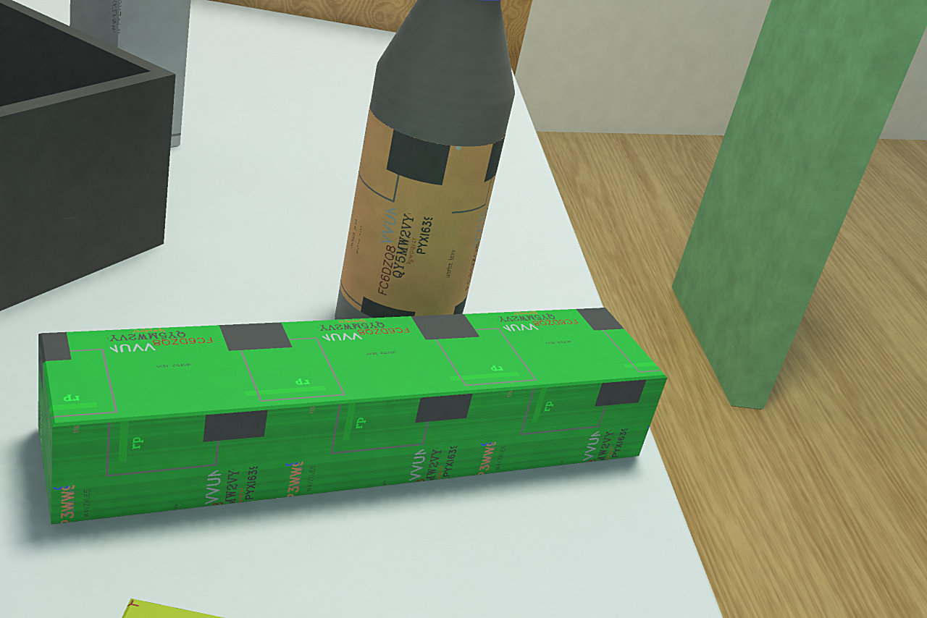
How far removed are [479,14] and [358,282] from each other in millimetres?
109

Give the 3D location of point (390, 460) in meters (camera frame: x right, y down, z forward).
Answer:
(-0.023, 0.048, 0.345)

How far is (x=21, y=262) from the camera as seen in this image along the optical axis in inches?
15.30

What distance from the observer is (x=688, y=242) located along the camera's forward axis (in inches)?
99.38

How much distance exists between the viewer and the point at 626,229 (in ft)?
9.30

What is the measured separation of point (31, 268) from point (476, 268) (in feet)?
0.62

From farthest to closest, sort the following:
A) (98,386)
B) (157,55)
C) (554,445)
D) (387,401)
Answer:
(157,55)
(554,445)
(387,401)
(98,386)

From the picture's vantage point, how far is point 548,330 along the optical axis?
15.11 inches

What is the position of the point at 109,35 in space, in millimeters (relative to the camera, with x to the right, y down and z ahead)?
(-160, -124, 489)

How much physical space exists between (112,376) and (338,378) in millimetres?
66

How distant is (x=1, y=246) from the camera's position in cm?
37.7

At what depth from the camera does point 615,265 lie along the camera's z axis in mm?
2643

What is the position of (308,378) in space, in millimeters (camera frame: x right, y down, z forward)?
(-47, 21, 330)

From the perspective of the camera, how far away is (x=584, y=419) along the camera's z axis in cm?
36.9

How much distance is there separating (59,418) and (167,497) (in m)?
0.04

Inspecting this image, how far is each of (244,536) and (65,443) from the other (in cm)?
5.9

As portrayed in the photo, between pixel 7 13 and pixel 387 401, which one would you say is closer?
pixel 387 401

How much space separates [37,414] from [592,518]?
0.18 metres

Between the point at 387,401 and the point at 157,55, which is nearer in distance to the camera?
the point at 387,401

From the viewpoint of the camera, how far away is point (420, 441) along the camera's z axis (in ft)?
1.13

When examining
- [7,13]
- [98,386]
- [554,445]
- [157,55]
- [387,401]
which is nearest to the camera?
[98,386]

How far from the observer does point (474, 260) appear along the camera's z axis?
1.352 feet

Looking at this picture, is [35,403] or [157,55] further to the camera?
[157,55]
